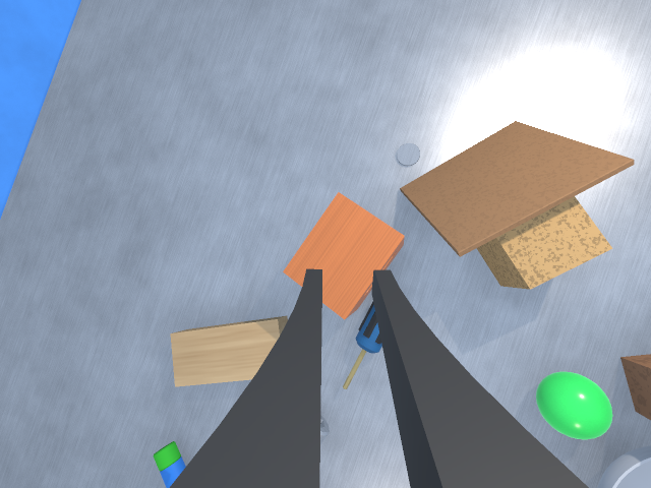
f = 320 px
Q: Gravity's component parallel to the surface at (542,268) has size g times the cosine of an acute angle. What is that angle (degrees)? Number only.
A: 90
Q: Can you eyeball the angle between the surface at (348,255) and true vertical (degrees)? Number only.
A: 90
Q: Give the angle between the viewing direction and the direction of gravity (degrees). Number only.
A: 14
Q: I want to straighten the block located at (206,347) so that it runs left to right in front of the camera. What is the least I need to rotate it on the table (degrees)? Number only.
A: 9
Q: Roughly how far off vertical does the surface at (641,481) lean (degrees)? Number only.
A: 90
